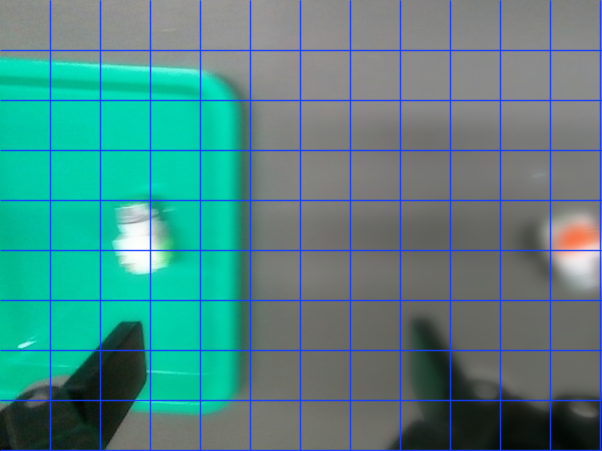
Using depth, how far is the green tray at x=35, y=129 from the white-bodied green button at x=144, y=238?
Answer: Straight line: 136 mm.
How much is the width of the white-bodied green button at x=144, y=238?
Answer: 46 mm, roughly.
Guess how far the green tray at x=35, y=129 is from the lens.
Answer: Looks like 389 mm.
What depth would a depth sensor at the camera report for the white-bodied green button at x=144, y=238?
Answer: Approximately 382 mm.
